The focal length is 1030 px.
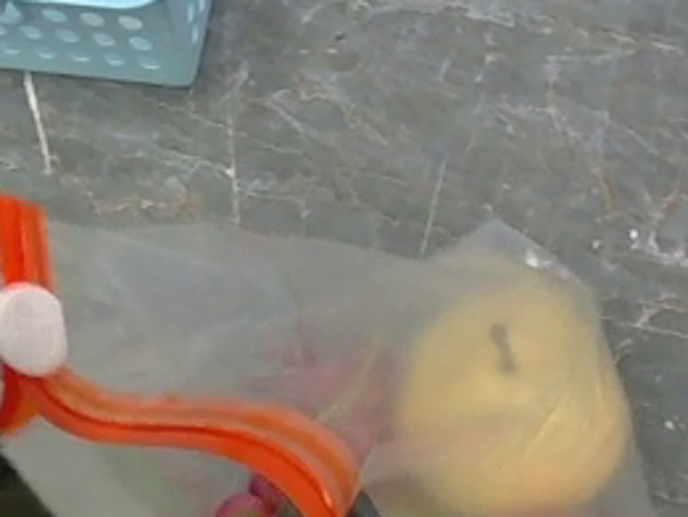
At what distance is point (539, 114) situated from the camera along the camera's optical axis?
0.436m

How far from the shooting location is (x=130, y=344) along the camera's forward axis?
38.2 centimetres

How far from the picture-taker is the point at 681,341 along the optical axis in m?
0.400

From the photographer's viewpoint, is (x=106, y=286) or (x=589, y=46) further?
(x=589, y=46)

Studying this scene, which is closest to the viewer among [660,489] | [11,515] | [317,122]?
[11,515]

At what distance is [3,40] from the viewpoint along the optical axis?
424 mm

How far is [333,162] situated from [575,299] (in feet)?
0.371

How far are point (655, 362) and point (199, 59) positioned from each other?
0.222 m

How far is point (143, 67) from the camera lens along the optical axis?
429 mm

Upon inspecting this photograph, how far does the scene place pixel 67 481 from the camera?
13.89 inches

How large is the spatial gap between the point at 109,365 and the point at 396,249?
123 millimetres

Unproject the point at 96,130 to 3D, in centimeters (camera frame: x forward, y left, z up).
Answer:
(44.1, 10.4, 5.2)

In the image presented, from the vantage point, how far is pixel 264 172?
43.1 centimetres

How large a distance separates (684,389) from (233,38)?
0.237 meters

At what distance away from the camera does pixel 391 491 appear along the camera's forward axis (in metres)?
0.331

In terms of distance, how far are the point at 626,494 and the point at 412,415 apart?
0.317ft

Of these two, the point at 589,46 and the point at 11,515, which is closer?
the point at 11,515

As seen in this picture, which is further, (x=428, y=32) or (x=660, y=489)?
(x=428, y=32)

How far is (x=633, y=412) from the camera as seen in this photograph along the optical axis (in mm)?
391

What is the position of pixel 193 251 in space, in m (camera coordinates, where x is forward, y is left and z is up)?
(0.417, 0.060, 0.002)

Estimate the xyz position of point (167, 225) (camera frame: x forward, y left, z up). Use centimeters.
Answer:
(42.5, 7.2, 1.3)

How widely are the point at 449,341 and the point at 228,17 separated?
0.614ft

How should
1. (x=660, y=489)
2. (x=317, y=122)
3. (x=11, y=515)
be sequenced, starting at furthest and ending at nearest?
1. (x=317, y=122)
2. (x=660, y=489)
3. (x=11, y=515)
